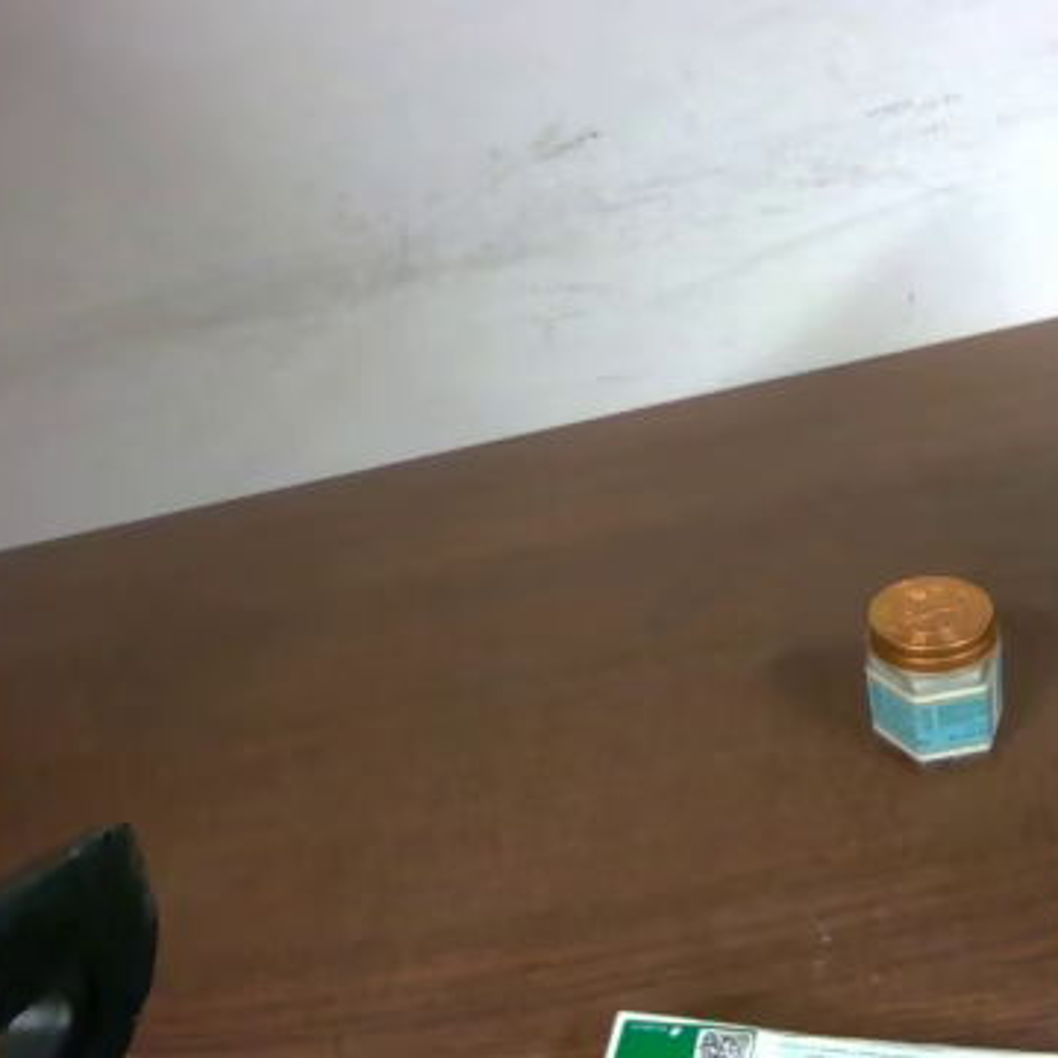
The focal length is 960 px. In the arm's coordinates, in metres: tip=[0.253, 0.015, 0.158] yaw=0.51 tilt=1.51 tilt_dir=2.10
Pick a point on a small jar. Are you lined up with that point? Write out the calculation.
Small jar: pixel (936, 703)
Going straight down, the gripper lands: below the picture
Error right in the picture ≈ 0.070 m
Error up in the picture ≈ 0.170 m
Picture right, in the arm's axes = (cos(yaw), sin(yaw)) = (cos(0.51), sin(0.51)) = (0.873, 0.488)
Picture up, in the arm's axes = (-sin(yaw), cos(yaw)) = (-0.488, 0.873)
Move = error right × picture right + error up × picture up = 0.070 × (0.873, 0.488) + 0.170 × (-0.488, 0.873) = (-0.022, 0.183) m
Target = tip + move = (0.253, 0.015) + (-0.022, 0.183) = (0.231, 0.198) m
Distance to move = √((-0.022)² + 0.183²) = 0.184 m
Lined up (within 0.02 m)? 0.184 ≥ 0.02, so no
